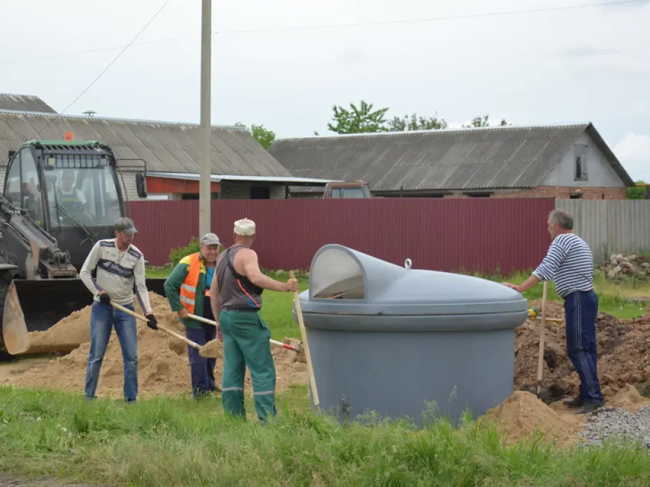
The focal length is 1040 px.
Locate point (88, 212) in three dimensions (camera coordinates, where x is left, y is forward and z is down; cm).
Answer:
(333, 1451, -44)

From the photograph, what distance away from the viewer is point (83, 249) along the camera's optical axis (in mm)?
14300

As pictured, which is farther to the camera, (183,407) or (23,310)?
(23,310)

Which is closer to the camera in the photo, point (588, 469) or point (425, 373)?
point (588, 469)

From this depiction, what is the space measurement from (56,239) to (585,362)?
7768 mm

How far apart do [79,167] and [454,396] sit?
8.35 m

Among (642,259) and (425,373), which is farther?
(642,259)

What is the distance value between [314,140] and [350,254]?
4008 cm

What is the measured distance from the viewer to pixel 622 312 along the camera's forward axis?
1760 cm

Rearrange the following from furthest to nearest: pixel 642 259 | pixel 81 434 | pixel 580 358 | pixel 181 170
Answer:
pixel 181 170 → pixel 642 259 → pixel 580 358 → pixel 81 434

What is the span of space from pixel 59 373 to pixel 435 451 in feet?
22.3

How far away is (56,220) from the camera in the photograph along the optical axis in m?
14.2

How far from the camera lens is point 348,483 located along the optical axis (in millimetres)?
5695

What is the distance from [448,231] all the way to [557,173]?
15.1 metres

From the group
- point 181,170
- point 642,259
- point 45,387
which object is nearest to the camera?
point 45,387

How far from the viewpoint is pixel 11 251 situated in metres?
13.9

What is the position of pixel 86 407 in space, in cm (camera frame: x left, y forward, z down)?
(182, 788, 125)

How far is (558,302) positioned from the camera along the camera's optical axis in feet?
44.8

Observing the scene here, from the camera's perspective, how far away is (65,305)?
43.3 ft

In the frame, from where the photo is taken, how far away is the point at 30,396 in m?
9.54

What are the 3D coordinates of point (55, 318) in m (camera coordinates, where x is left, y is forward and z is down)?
(3.46, 13.23, 0.97)

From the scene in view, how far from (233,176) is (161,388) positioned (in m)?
24.8

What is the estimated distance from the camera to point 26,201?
47.6 feet
